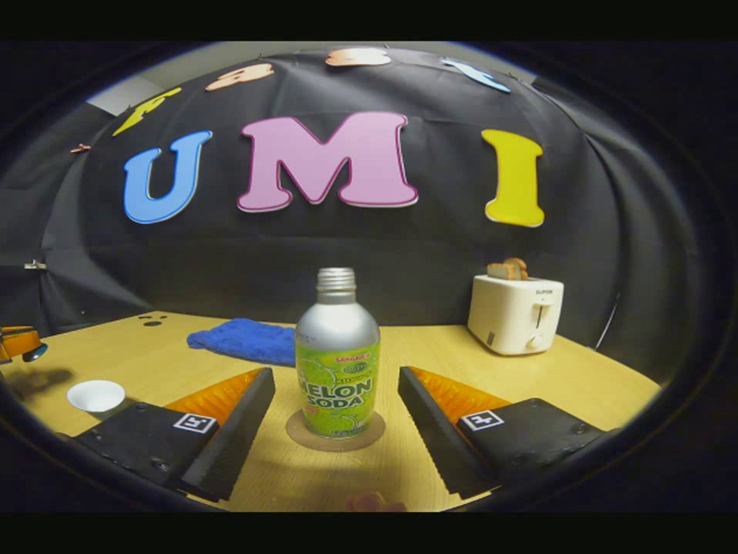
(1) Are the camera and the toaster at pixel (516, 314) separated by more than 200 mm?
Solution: yes
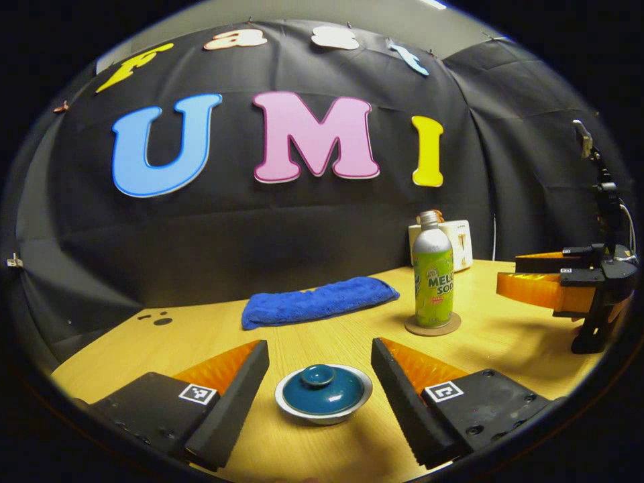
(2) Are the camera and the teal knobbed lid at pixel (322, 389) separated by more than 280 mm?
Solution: no
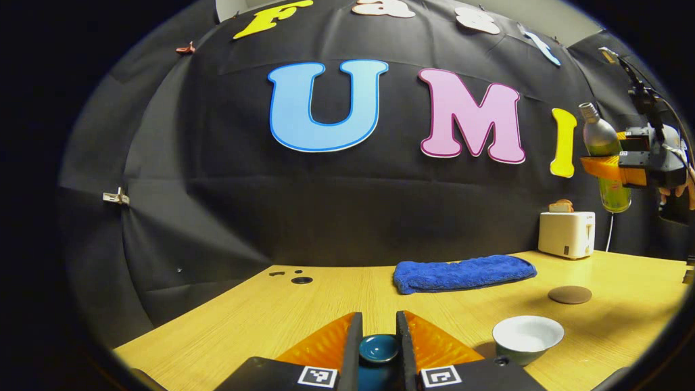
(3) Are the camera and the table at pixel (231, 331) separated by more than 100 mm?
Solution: yes
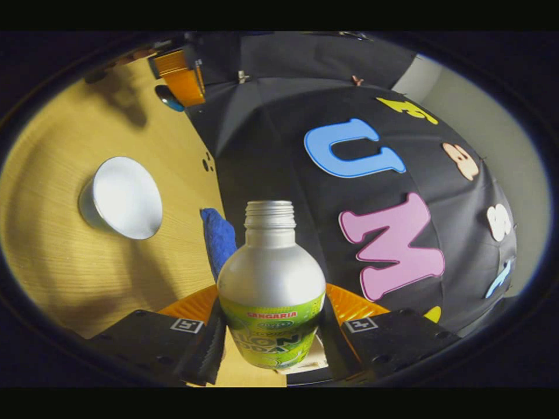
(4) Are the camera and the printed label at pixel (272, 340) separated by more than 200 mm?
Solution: no
